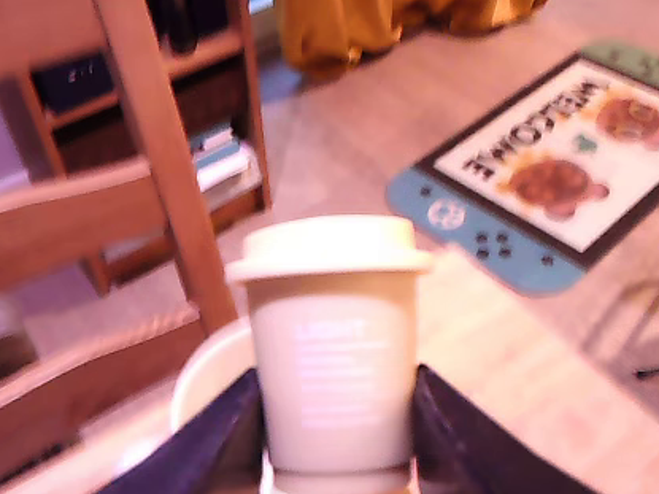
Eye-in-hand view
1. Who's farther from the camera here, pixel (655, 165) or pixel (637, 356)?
pixel (655, 165)
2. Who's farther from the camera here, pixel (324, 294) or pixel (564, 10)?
pixel (564, 10)
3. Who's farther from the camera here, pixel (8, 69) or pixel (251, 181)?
pixel (251, 181)
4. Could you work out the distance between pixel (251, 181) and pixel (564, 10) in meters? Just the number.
1.19
